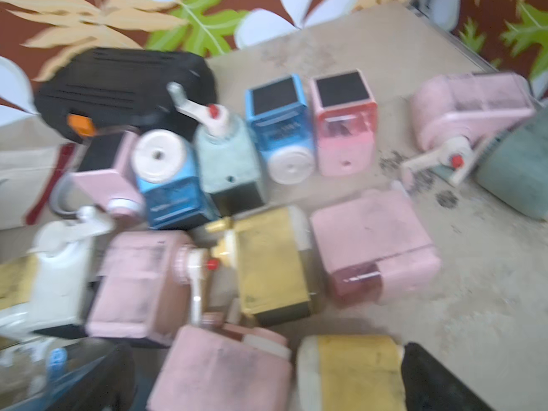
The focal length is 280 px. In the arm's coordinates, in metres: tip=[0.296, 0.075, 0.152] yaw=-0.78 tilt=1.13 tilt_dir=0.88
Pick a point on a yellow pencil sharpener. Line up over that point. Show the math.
Yellow pencil sharpener: pixel (265, 246)
Spot straight below the gripper: (298, 391)
Gap right in the image ~ -0.019 m
Gap up in the image ~ 0.089 m
Image right, in the arm's axes = (cos(yaw), sin(yaw)) = (cos(-0.78), sin(-0.78)) = (0.711, -0.703)
Image up, in the arm's axes = (-sin(yaw), cos(yaw)) = (0.703, 0.711)
Move = gap right * image right + gap up * image up = -0.019 * (0.711, -0.703) + 0.089 * (0.703, 0.711) = (0.049, 0.077) m
New position = tip + move = (0.296, 0.075) + (0.049, 0.077) = (0.345, 0.152) m
Distance to move = sqrt(0.049**2 + 0.077**2) = 0.091 m
Lined up before moving (within 0.02 m)? 0.091 >= 0.02, so no
